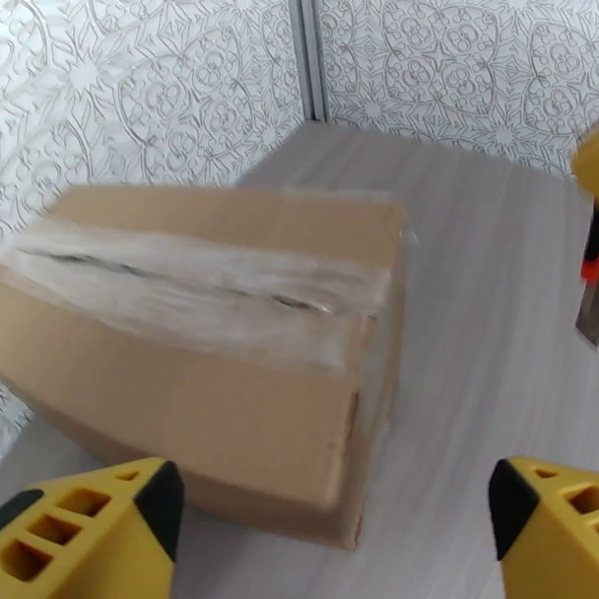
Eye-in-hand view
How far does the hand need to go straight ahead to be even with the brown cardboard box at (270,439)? 1.0 in
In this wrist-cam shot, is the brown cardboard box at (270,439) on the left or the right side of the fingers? left
